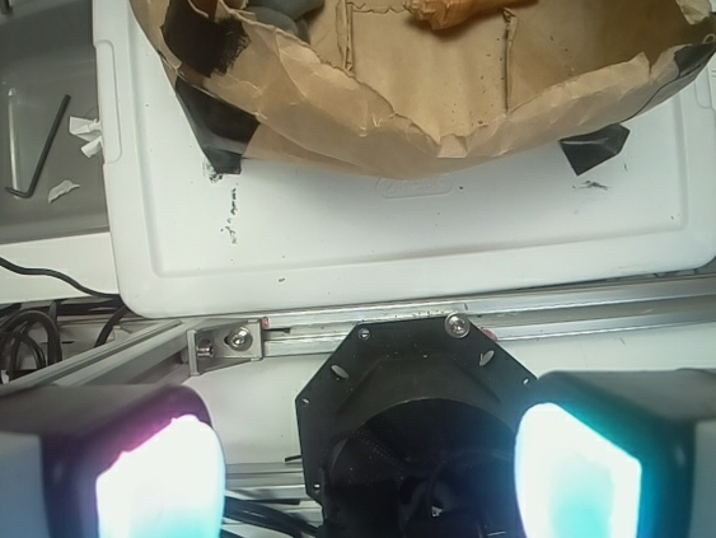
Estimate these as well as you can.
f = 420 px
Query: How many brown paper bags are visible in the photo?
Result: There is one brown paper bag visible.
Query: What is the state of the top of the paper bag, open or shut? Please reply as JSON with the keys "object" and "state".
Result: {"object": "paper bag", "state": "open"}
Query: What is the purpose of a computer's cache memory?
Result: Cache memory stores frequently used data so that the processor can access it more quickly.
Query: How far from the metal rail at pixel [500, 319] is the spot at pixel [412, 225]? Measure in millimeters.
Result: 82 millimeters
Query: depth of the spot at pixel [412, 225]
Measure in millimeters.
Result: 268 millimeters
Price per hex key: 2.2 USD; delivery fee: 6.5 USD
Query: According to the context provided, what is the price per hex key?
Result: The price per hex key is 2.2 USD.
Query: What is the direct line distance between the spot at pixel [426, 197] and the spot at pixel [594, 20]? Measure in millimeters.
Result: 161 millimeters
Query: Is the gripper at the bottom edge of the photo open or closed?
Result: The gripper is open, with a wide gap between its two fingers.
